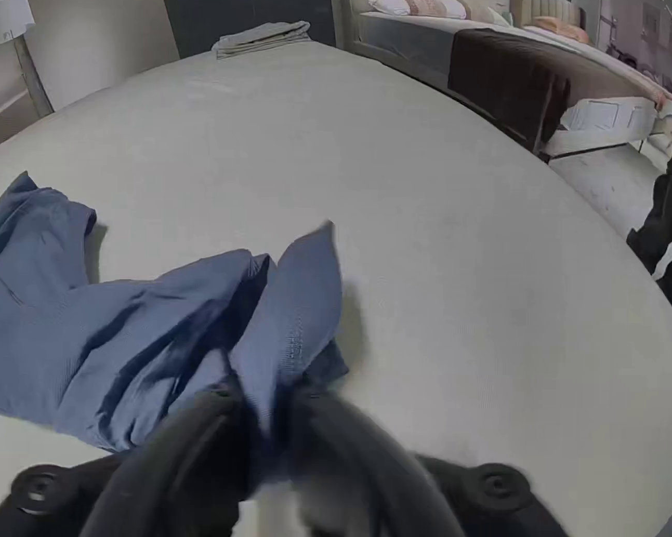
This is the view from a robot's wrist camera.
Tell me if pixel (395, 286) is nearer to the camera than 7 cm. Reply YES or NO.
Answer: NO
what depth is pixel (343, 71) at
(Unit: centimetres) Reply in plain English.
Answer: The distance between the lens and pixel (343, 71) is 45.0 cm.
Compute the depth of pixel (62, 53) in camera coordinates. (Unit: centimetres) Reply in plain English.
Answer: The range from the camera to pixel (62, 53) is 124.6 cm.
